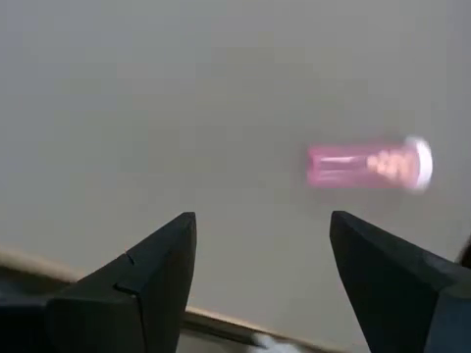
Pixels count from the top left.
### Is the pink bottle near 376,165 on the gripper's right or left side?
Right

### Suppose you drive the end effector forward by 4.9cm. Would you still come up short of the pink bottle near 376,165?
Yes

